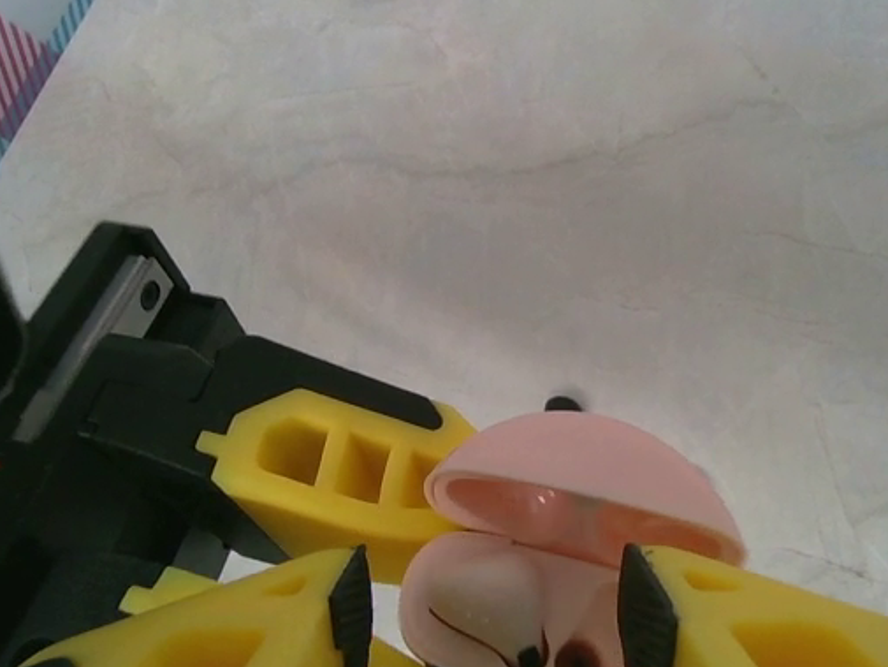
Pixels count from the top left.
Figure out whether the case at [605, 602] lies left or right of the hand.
Right
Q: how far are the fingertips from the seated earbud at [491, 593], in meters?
0.011 m
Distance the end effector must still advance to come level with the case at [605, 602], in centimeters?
0.6 cm
